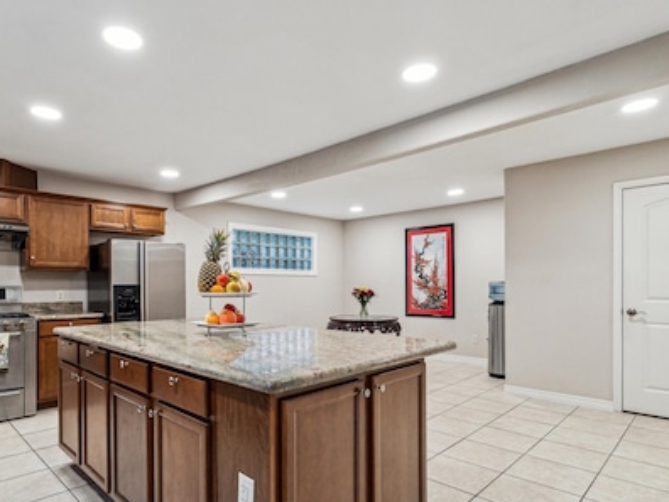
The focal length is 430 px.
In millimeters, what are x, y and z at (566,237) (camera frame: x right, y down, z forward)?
(2181, -96, 4597)

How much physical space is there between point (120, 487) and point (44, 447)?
1.46 m

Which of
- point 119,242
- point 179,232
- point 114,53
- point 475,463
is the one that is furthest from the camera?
point 179,232

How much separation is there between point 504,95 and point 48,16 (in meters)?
2.54

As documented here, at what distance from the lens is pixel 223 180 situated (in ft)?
16.3

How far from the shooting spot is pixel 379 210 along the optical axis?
733cm

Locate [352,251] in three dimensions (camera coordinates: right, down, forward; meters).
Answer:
(0.26, 0.04, 8.24)

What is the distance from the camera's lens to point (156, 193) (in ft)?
17.8

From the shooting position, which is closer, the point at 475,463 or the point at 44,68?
the point at 44,68

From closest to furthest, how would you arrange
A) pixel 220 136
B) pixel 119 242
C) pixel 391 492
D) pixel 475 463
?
pixel 391 492 → pixel 475 463 → pixel 220 136 → pixel 119 242

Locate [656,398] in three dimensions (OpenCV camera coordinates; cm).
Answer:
(273, 130, 412)

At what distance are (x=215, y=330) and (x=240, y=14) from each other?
1647 millimetres

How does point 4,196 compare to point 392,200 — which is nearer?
point 4,196

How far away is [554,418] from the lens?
401 centimetres

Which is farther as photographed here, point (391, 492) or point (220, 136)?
point (220, 136)

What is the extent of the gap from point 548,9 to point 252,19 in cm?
131

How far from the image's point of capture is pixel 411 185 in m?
5.59

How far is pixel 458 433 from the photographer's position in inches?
139

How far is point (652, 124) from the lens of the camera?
3.81 meters

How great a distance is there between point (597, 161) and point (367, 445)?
3.92 meters

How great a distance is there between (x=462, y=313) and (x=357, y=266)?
2100 millimetres

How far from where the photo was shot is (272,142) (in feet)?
12.5

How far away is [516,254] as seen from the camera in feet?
16.0
